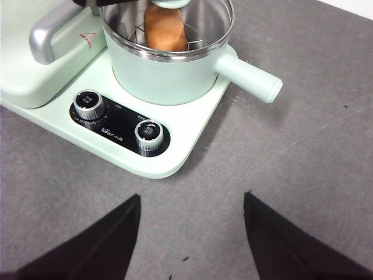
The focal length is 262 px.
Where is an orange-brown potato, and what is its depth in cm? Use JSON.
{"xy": [165, 28], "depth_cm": 30.6}
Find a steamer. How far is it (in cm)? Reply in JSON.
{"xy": [169, 76], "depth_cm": 30.7}
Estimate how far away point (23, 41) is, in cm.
33.8
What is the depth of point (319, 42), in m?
0.542
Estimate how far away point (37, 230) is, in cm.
31.2
